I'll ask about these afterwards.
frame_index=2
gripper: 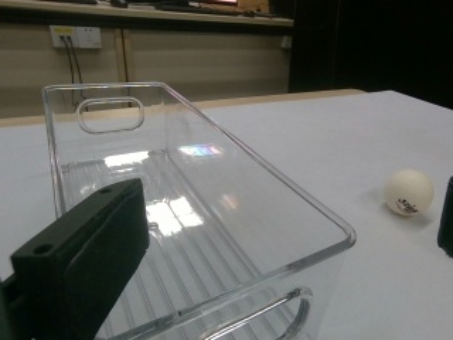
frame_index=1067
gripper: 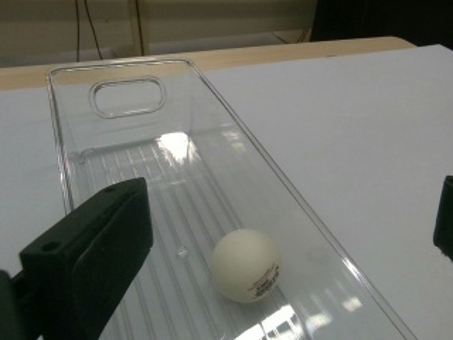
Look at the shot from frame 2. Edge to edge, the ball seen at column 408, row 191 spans 3.9 centimeters.
